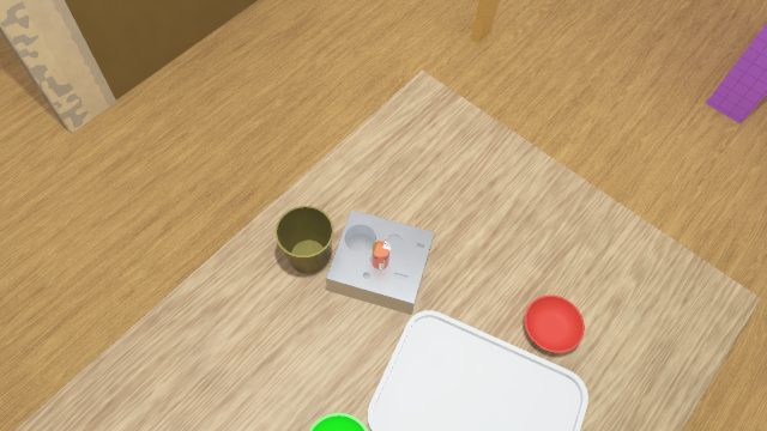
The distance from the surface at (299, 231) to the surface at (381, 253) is 6.4 inches.
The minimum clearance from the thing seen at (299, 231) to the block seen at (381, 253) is 0.4 inches.
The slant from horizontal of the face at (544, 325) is 0°.
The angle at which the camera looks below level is 61°.
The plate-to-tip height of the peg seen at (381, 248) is 1.9 inches.
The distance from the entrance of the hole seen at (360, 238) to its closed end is 1.3 inches.
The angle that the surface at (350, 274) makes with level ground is 0°.
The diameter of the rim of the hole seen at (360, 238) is 2.0 inches.
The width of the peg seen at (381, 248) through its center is 1.1 inches.
